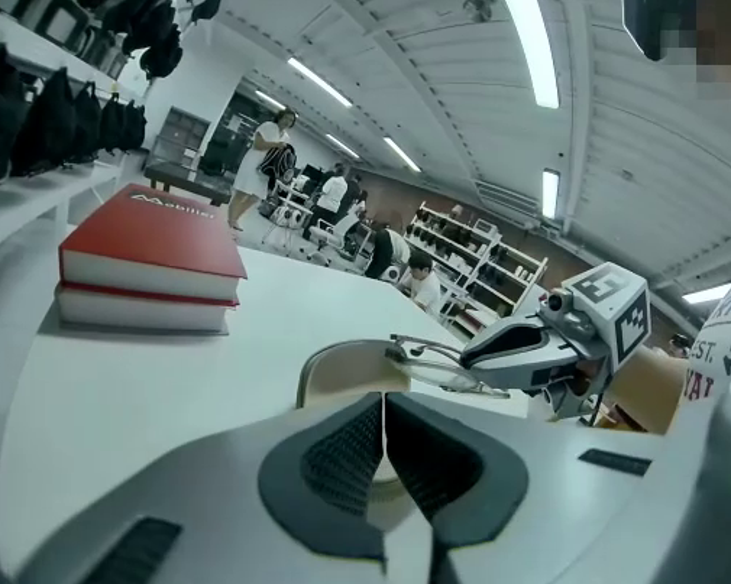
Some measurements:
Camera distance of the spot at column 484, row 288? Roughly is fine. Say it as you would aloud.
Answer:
three hundred eighty-one centimetres
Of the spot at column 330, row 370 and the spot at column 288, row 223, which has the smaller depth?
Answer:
the spot at column 330, row 370
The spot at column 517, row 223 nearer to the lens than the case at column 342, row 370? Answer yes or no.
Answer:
no
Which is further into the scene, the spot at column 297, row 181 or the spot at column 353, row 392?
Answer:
the spot at column 297, row 181
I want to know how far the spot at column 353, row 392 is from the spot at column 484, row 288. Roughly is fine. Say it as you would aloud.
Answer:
four hundred twenty-three centimetres
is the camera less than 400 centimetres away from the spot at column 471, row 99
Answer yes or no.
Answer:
yes
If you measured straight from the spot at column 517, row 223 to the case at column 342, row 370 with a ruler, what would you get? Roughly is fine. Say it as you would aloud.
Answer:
four hundred eighty-five centimetres
